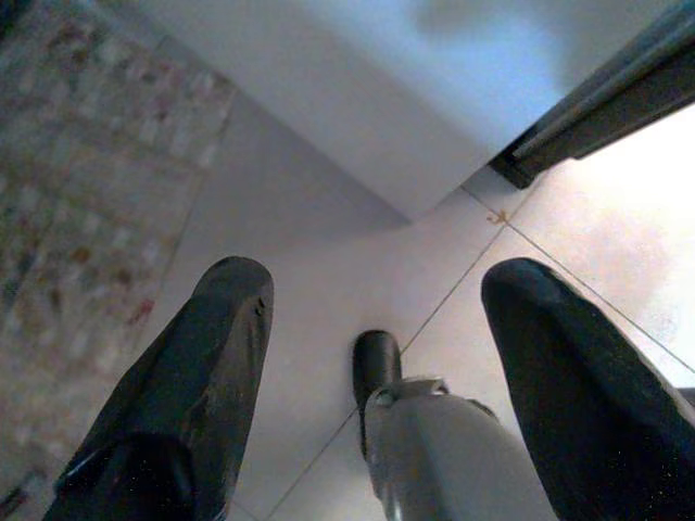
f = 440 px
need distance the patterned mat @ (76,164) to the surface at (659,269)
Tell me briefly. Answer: 34.3 inches
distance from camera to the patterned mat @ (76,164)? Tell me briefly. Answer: Depth: 25.8 inches.
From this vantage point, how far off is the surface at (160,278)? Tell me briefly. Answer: Estimated at 25.5 inches.
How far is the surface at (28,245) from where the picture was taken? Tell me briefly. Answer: About 25.6 inches.
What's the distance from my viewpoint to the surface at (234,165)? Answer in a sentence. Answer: I'd estimate 25.6 inches.
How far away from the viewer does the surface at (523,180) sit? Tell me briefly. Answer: About 23.8 inches from the camera.
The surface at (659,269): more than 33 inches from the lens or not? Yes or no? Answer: no
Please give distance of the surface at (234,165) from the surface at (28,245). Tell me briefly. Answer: Approximately 12.9 inches.
